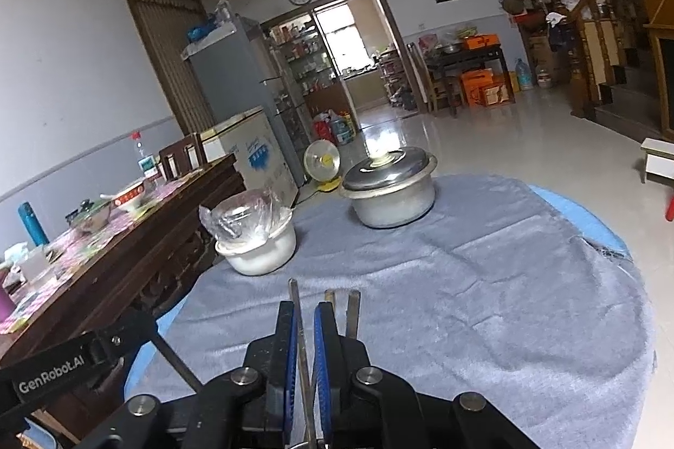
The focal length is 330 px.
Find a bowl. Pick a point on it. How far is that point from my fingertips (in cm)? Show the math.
Where the fingertips would meet: at (304, 314), depth ≈ 12.9 cm
Bowl: at (260, 260), depth ≈ 67.1 cm
Forward = object depth - fingertip depth = 67.1 - 12.9 = 54.2 cm
Right of the fingertips ≈ -8.3 cm
Down from the fingertips ≈ 4.0 cm
Total distance = √(forward² + right² + down²) = √(54.2² + (-8.3)² + 4.0²) = 55.0 cm
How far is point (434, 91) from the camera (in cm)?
403.7
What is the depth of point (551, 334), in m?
0.288
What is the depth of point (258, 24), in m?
3.182
